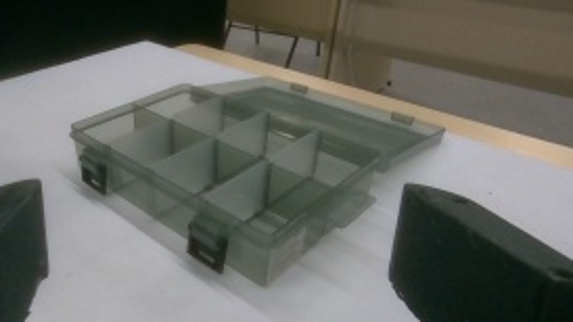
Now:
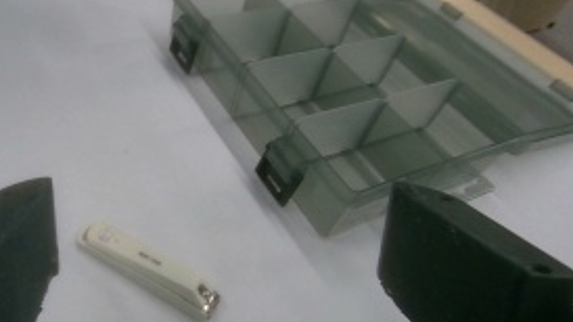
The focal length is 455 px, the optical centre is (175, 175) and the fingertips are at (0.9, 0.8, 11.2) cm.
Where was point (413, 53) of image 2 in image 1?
[280, 124]
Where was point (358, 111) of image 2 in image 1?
[252, 176]
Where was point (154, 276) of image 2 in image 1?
out of view
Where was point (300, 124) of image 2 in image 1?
[209, 199]
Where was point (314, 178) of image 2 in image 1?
[238, 239]
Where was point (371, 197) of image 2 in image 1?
[285, 236]
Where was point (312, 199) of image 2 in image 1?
[242, 257]
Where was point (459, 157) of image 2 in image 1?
[339, 185]
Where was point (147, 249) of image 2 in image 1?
out of view
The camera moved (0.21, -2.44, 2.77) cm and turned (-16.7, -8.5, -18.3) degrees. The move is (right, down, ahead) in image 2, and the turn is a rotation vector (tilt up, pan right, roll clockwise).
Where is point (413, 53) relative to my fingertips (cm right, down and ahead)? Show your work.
In image 1: (280, 124)
Lens distortion: small
With the camera's turn undone = (280, 124) rotated by (16.7, 8.5, 18.3) degrees = (399, 30)
Shift in y = 30 - 53 = -23 px
Pixels from centre = 30 - 175 = -145 px
Depth = (focal length * move down - pixels from centre * move ahead) / shift = (455 * (-2.44) - (-145) * 2.77) / (-23) = (-1110.2 - (-401.65)) / (-23) = -708.55 / (-23) = 30.8 cm
Right of the camera = (x - centre x) * depth / focal length = (413 - 175) * 30.8 / 455 = 16.1 cm
Down from the camera = (y - centre y) * depth / focal length = (53 - 175) * 30.8 / 455 = -8.3 cm
Offset = (right, down, depth) - fingertips = (16.1, -8.3, 30.8) - (0.9, 0.8, 11.2) = (15.2, -9.1, 19.6) cm
Between the fingers? no
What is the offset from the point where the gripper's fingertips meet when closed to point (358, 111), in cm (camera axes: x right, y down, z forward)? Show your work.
In image 1: (252, 176)
Lens distortion: small
With the camera's turn undone = (252, 176) rotated by (16.7, 8.5, 18.3) degrees = (345, 77)
Shift in y = 77 - 111 = -34 px
Pixels from centre = 77 - 175 = -98 px
Depth = (focal length * move down - pixels from centre * move ahead) / shift = (455 * (-2.44) - (-98) * 2.77) / (-34) = (-1110.2 - (-271.46)) / (-34) = -838.74 / (-34) = 24.7 cm
Right of the camera = (x - centre x) * depth / focal length = (358 - 175) * 24.7 / 455 = 9.9 cm
Down from the camera = (y - centre y) * depth / focal length = (111 - 175) * 24.7 / 455 = -3.5 cm
Offset = (right, down, depth) - fingertips = (9.9, -3.5, 24.7) - (0.9, 0.8, 11.2) = (9.0, -4.3, 13.5) cm
Between the fingers? no
